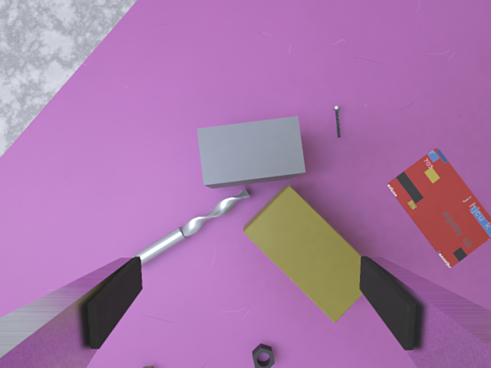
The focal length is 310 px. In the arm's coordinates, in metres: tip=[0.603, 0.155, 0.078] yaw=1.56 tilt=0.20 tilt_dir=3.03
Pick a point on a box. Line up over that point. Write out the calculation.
Box: at (308, 251)
Spot straight below the gripper: (246, 231)
Gap right in the picture ≈ 0.042 m
Gap up in the picture ≈ -0.010 m
Picture right, in the arm's axes = (cos(yaw), sin(yaw)) = (cos(1.56), sin(1.56)) = (0.011, 1.000)
Picture up, in the arm's axes = (-sin(yaw), cos(yaw)) = (-1.000, 0.011)
Move = gap right · picture right + gap up · picture up = 0.042 · (0.011, 1.000) + (-0.010) · (-1.000, 0.011) = (0.010, 0.042) m
New position = tip + move = (0.603, 0.155) + (0.010, 0.042) = (0.613, 0.197) m
Length of the move = √(0.010² + 0.042²) = 0.043 m
Already lined up (within 0.02 m)? 0.043 ≥ 0.02, so no
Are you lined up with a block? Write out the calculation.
Block: at (251, 152)
Spot straight below the gripper: (246, 231)
Gap right in the picture ≈ 0.002 m
Gap up in the picture ≈ 0.057 m
Picture right, in the arm's axes = (cos(yaw), sin(yaw)) = (cos(1.56), sin(1.56)) = (0.011, 1.000)
Picture up, in the arm's axes = (-sin(yaw), cos(yaw)) = (-1.000, 0.011)
Move = gap right · picture right + gap up · picture up = 0.002 · (0.011, 1.000) + 0.057 · (-1.000, 0.011) = (-0.057, 0.003) m
New position = tip + move = (0.603, 0.155) + (-0.057, 0.003) = (0.546, 0.158) m
Length of the move = √((-0.057)² + 0.003²) = 0.057 m
Lined up (within 0.02 m)? 0.057 ≥ 0.02, so no
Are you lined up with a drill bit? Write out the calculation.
Drill bit: at (188, 229)
Spot straight below the gripper: (246, 231)
Gap right in the picture ≈ -0.047 m
Gap up in the picture ≈ 0.002 m
Picture right, in the arm's axes = (cos(yaw), sin(yaw)) = (cos(1.56), sin(1.56)) = (0.011, 1.000)
Picture up, in the arm's axes = (-sin(yaw), cos(yaw)) = (-1.000, 0.011)
Move = gap right · picture right + gap up · picture up = -0.047 · (0.011, 1.000) + 0.002 · (-1.000, 0.011) = (-0.003, -0.047) m
New position = tip + move = (0.603, 0.155) + (-0.003, -0.047) = (0.600, 0.108) m
Length of the move = √((-0.003)² + (-0.047)²) = 0.047 m
Lined up (within 0.02 m)? 0.047 ≥ 0.02, so no
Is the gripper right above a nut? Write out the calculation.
Nut: at (260, 350)
Spot straight below the gripper: (246, 231)
Gap right in the picture ≈ 0.011 m
Gap up in the picture ≈ -0.092 m
Picture right, in the arm's axes = (cos(yaw), sin(yaw)) = (cos(1.56), sin(1.56)) = (0.011, 1.000)
Picture up, in the arm's axes = (-sin(yaw), cos(yaw)) = (-1.000, 0.011)
Move = gap right · picture right + gap up · picture up = 0.011 · (0.011, 1.000) + (-0.092) · (-1.000, 0.011) = (0.092, 0.010) m
New position = tip + move = (0.603, 0.155) + (0.092, 0.010) = (0.695, 0.165) m
Length of the move = √(0.092² + 0.010²) = 0.093 m
Lined up (within 0.02 m)? 0.093 ≥ 0.02, so no
